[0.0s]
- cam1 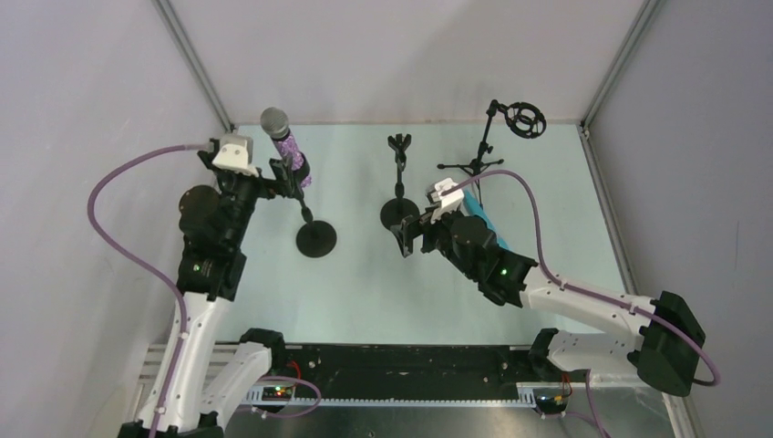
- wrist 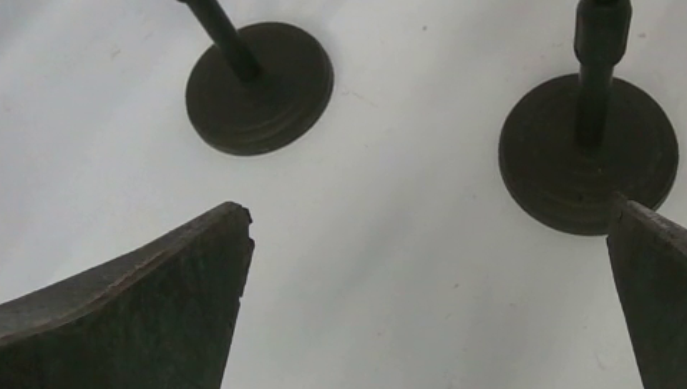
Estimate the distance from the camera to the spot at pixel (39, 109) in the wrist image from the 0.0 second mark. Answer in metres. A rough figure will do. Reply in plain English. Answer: Close to 0.52 meters.
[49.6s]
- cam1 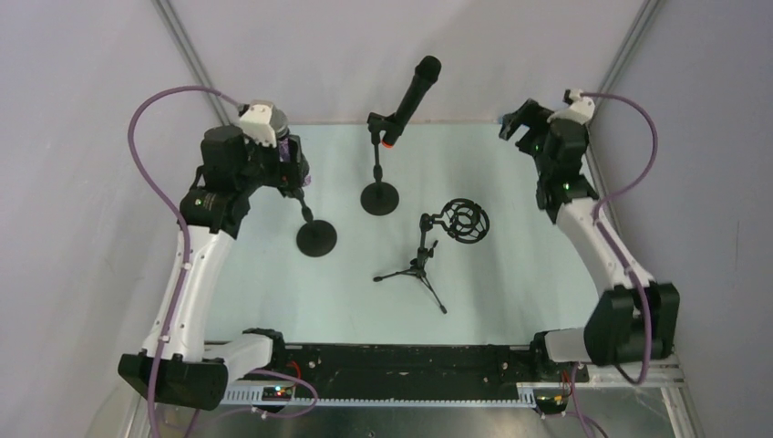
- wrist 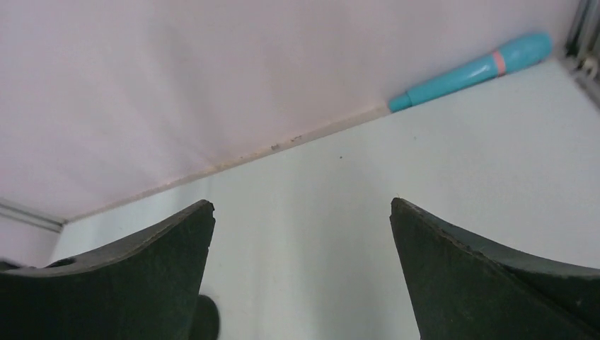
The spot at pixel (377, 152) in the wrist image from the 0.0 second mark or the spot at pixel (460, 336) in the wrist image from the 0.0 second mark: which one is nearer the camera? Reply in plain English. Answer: I'd say the spot at pixel (460, 336) in the wrist image from the 0.0 second mark.
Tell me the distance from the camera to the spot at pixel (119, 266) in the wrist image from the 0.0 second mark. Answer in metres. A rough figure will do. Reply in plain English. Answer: 0.11 meters, roughly.
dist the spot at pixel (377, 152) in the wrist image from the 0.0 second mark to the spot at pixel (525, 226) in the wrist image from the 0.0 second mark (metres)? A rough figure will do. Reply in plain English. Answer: ~0.11 meters
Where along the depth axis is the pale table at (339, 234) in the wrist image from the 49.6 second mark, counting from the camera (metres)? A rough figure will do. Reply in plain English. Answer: It's 0.44 meters away.
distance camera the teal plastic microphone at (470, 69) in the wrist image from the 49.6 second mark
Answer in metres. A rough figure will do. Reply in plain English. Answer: Looks like 0.46 meters.
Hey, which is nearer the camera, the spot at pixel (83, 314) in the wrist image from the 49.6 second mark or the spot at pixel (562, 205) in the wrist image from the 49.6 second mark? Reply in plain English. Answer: That would be the spot at pixel (83, 314) in the wrist image from the 49.6 second mark.
